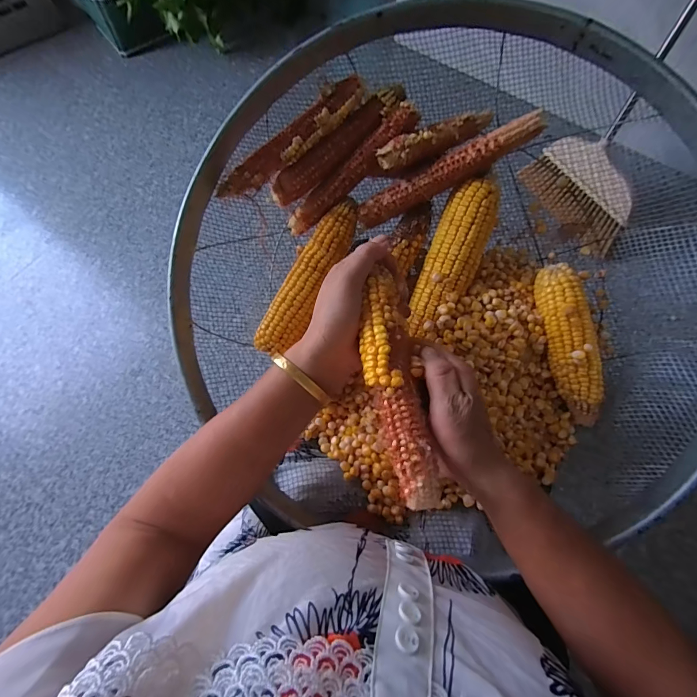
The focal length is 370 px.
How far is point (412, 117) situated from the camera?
0.37 m

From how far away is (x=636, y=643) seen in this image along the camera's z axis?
23.9 cm

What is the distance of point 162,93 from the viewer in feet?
3.70

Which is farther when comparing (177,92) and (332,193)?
(177,92)

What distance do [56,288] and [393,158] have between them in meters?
0.93

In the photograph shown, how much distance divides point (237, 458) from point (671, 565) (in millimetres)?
810

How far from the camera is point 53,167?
1.03m

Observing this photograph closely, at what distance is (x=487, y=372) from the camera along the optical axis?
36.3 cm

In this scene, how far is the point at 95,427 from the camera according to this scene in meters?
0.78

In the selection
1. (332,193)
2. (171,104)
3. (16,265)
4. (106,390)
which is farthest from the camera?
(171,104)

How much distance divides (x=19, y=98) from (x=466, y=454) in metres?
1.64

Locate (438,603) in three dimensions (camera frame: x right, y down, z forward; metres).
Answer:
(0.055, 0.156, 0.228)

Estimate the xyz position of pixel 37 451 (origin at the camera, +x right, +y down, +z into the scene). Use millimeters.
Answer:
(-642, 213, 769)

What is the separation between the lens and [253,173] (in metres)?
0.37

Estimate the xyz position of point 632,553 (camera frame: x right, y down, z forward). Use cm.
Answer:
(52.5, 37.8, 68.8)

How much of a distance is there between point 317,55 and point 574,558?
472 mm

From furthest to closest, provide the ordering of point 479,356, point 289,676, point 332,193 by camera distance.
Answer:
1. point 332,193
2. point 479,356
3. point 289,676

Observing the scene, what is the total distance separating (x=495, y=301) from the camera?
0.38 m

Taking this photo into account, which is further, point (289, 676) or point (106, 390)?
point (106, 390)

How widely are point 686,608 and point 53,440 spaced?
1.24 m

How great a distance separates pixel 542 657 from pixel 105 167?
132.7 centimetres

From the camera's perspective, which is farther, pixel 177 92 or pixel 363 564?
pixel 177 92

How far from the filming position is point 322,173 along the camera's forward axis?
0.40m
